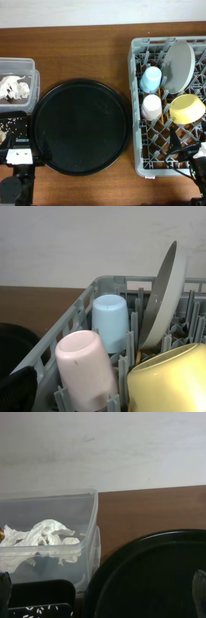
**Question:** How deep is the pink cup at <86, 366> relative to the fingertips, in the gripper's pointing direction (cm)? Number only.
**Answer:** 9.4

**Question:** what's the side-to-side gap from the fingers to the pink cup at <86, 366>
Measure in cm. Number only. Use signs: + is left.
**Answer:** 4.4

